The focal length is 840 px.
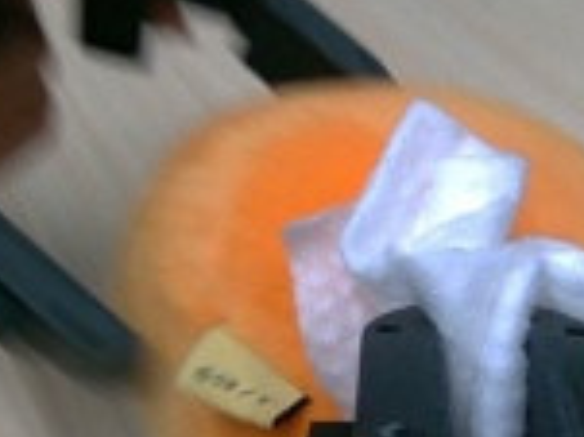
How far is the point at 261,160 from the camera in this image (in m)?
0.15

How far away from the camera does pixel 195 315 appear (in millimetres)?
125

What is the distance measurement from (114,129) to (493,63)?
6.48 inches

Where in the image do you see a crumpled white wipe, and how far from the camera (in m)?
(462, 288), 0.103 m

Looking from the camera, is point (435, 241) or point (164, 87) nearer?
point (435, 241)

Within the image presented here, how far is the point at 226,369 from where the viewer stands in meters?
0.12

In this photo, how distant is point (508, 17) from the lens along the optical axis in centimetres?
40.6

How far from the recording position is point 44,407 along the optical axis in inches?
9.70

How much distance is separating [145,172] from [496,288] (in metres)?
0.24

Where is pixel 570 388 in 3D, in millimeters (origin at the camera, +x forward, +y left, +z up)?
(77, -27, -16)

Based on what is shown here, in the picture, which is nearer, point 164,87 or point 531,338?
point 531,338

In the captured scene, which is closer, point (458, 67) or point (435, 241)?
point (435, 241)

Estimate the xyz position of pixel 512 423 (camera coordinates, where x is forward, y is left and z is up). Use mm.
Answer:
(89, -24, -23)

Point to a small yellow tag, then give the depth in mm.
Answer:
(237, 380), 111 mm

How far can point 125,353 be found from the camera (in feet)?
0.44

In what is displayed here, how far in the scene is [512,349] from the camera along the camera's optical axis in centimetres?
9.3

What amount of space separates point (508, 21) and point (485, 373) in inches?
13.43

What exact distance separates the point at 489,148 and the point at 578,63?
0.861ft

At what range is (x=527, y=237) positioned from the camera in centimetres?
12.4
